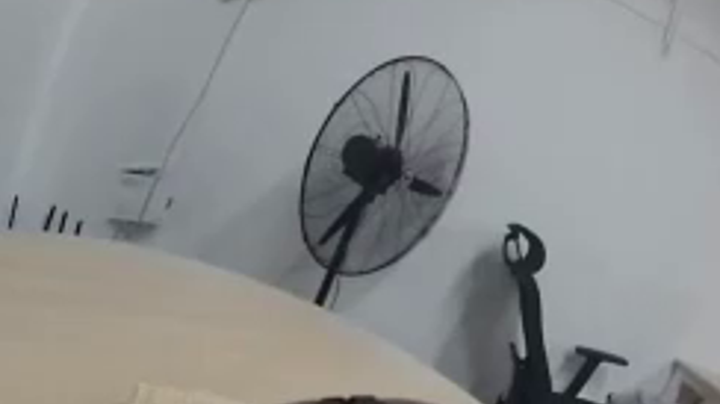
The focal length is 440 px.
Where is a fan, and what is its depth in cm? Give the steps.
Pixel: (382, 169)
Opposite edges: (322, 267), (442, 67)
Size in the image = √((442 − 322)² + (267 − 67)²) = 233 px
True size ≈ 78.2 cm
Depth = focal length × true size / size in the image = 440 × 78.2 / 233 = 147.7 cm
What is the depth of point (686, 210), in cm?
172.0
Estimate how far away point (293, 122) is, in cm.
182.4
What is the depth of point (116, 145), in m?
1.424
